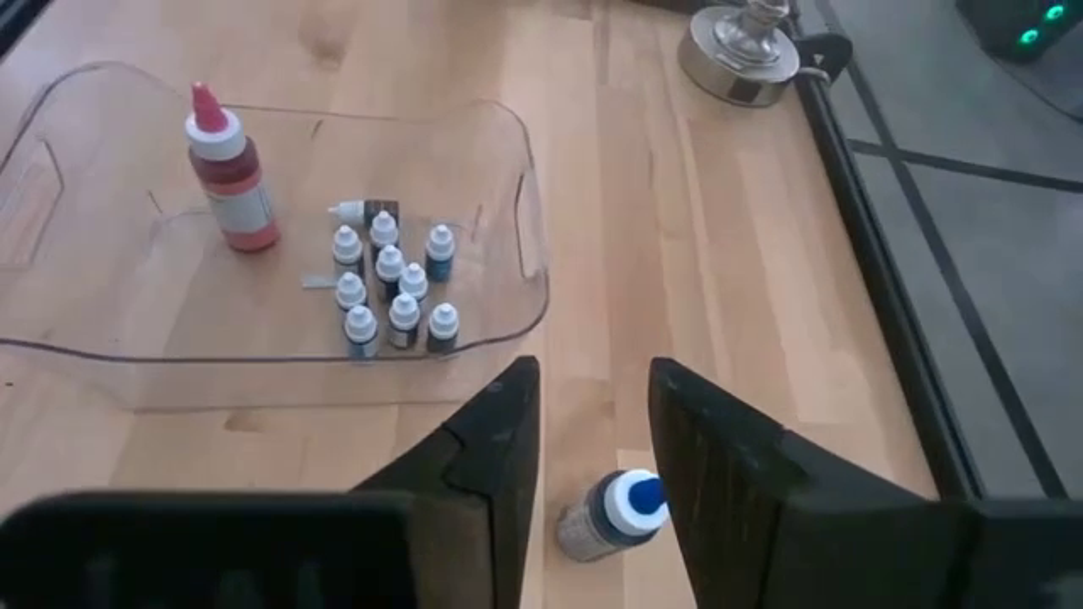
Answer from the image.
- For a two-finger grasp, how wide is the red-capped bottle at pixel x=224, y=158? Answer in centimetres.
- 3.3cm.
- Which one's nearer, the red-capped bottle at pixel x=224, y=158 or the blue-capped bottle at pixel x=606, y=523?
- The blue-capped bottle.
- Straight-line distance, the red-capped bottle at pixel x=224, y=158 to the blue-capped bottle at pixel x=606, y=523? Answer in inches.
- 10.8in.
